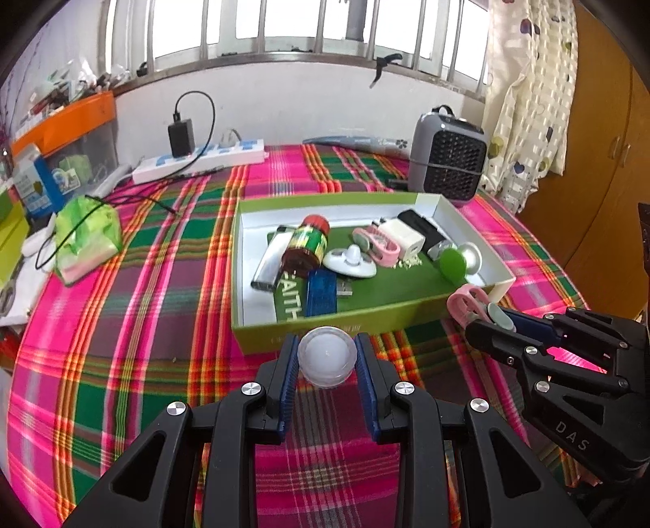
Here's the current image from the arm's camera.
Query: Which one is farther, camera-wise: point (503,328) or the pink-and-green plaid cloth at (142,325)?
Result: pink-and-green plaid cloth at (142,325)
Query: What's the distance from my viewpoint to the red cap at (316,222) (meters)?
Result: 0.218
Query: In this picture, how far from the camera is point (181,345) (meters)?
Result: 0.158
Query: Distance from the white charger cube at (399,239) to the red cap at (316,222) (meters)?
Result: 0.080
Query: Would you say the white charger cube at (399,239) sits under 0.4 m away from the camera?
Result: yes
